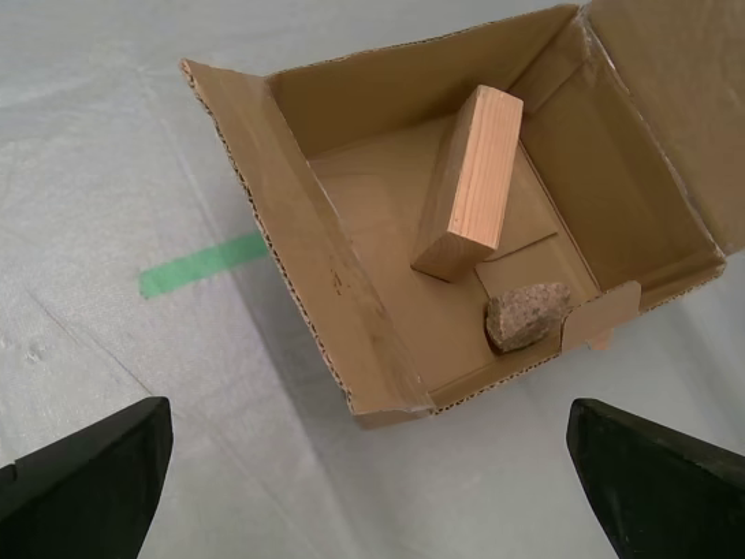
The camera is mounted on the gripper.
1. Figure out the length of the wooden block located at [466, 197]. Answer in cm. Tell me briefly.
Somewhere around 13.9 centimetres.
